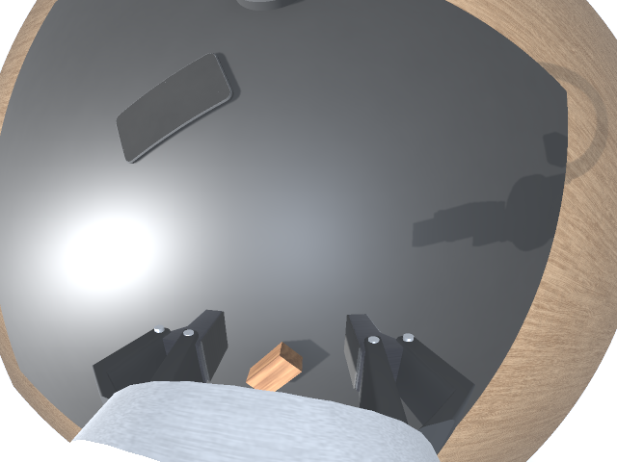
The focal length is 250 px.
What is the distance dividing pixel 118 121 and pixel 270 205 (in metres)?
0.225

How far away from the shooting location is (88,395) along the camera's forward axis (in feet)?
0.964

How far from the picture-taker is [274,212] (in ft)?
0.798

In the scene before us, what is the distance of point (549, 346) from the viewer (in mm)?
1193

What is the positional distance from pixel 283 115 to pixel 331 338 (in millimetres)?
244

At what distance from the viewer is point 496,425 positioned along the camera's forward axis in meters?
1.306

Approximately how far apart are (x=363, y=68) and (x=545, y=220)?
32.3cm

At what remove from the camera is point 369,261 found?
249 mm

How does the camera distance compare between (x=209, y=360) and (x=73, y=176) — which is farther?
(x=73, y=176)

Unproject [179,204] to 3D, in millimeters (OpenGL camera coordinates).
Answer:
(-139, 29, -242)

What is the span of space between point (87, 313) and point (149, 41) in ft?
1.334

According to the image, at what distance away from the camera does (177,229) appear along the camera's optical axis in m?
0.246

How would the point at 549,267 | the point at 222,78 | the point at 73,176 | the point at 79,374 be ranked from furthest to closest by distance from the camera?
the point at 549,267 > the point at 79,374 > the point at 73,176 > the point at 222,78

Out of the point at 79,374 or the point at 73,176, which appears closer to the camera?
the point at 73,176

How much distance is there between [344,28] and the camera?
215mm

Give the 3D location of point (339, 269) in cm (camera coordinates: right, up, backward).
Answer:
(3.2, -4.0, -25.1)

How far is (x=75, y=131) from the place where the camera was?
22.8 centimetres
